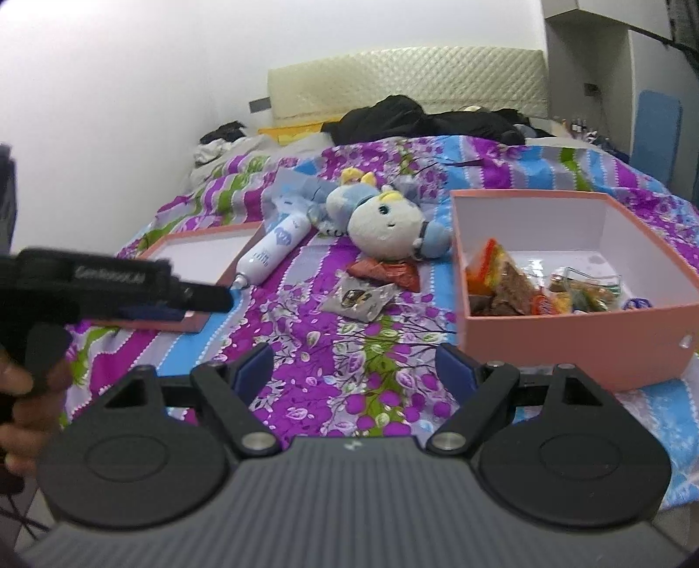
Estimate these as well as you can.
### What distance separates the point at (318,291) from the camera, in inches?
20.3 inches

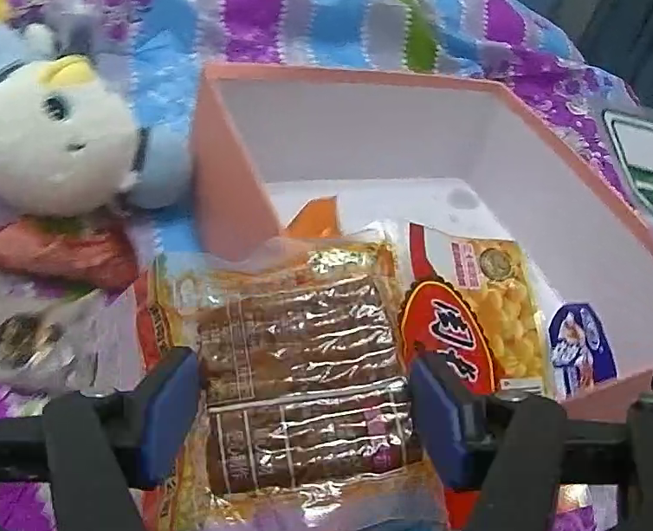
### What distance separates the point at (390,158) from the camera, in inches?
24.4 inches

